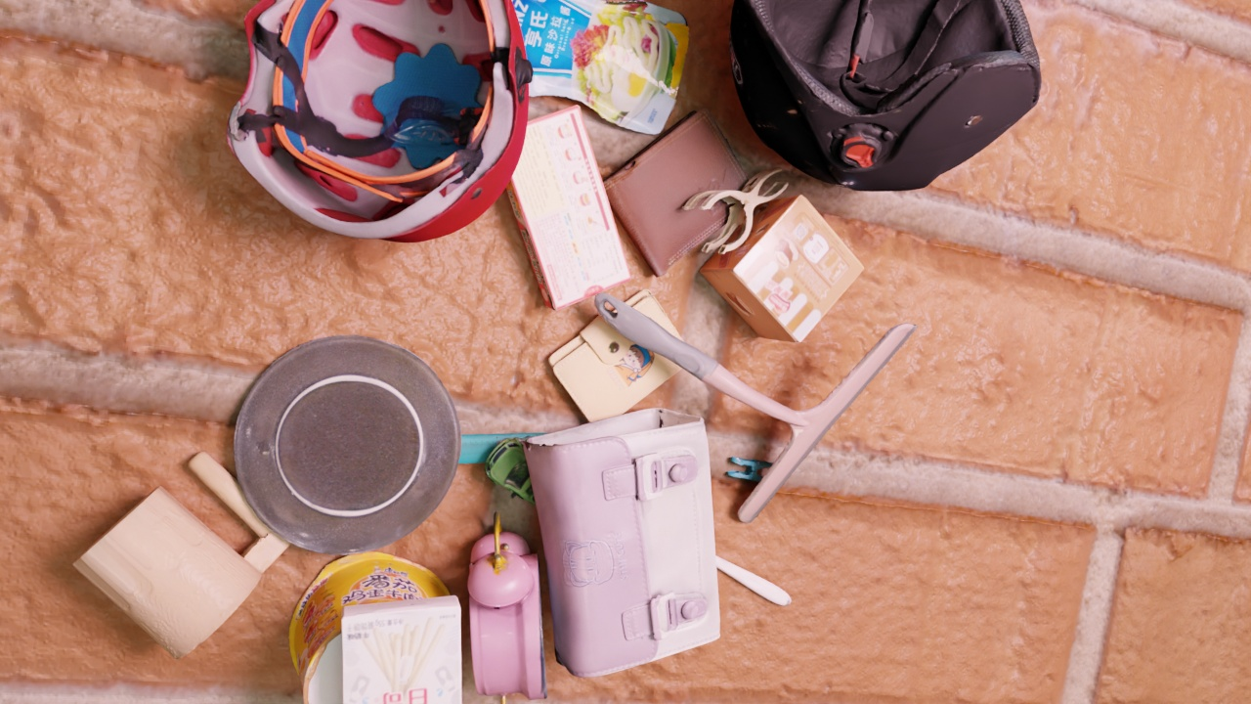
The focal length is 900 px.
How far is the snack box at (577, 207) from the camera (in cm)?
76.0
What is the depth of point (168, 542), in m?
0.646
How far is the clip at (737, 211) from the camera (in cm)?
79.6
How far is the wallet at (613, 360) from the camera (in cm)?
80.3
